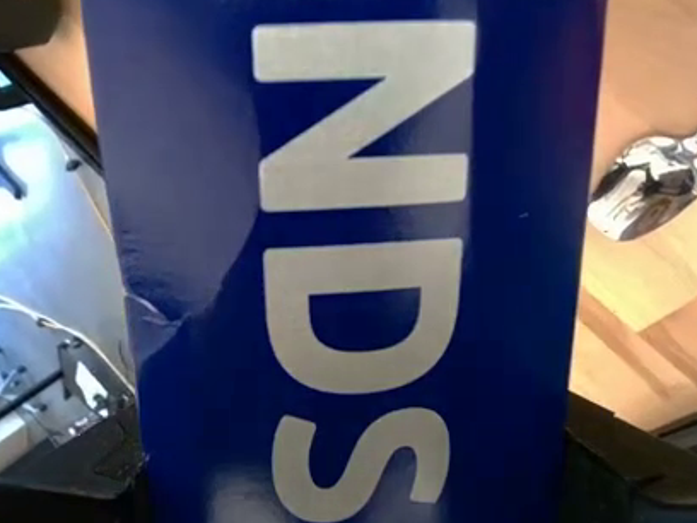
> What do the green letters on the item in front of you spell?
The letters aren't green; they are silvery grey and read "NDS".
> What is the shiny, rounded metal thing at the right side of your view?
A metal spoon
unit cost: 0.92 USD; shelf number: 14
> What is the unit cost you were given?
0.92 USD
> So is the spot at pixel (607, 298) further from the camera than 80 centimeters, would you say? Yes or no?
no
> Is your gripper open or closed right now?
It is open, with its two dark fingers apart on either side of the view.
